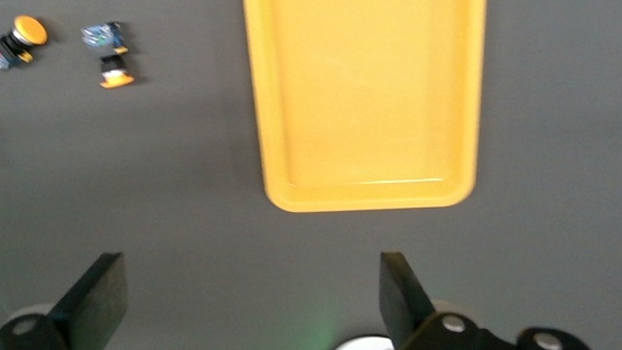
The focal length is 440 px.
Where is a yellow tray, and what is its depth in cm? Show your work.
Pixel: (367, 67)
Edge pixels: (252, 83), (482, 67)
Size in the image = √((482 − 252)² + (83 − 67)²) = 231 px
Actual size ≈ 26.7 cm
Distance = focal length × actual size / size in the image = 440 × 26.7 / 231 = 50.9 cm
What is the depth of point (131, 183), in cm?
62.6
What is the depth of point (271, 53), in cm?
53.2
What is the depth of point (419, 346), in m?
0.10
